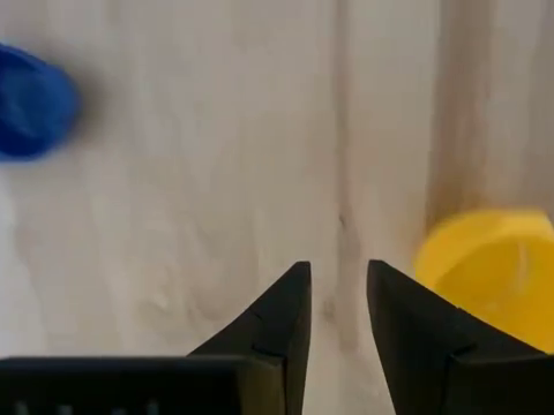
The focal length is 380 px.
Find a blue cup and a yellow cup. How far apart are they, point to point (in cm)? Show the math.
Blue cup: at (8, 99), depth ≈ 18.1 cm
Yellow cup: at (498, 264), depth ≈ 19.2 cm
Gap across the image ≈ 25.8 cm
Depth gap = 19.2 - 18.1 = 1.1 cm
Total distance = sqrt(gap across the image^2 + depth gap^2) = sqrt(25.8^2 + 1.1^2) = 25.8 cm
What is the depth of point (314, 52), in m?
0.182
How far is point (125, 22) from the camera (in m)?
0.181
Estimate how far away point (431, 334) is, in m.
0.063
